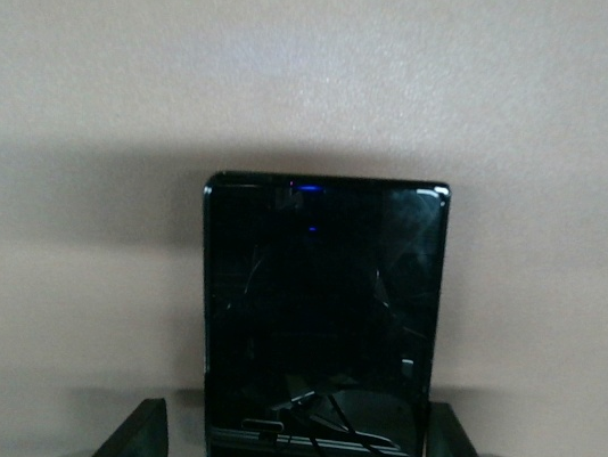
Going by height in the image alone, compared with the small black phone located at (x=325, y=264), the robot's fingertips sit lower.
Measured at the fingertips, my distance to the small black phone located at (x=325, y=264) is 0.069 m.
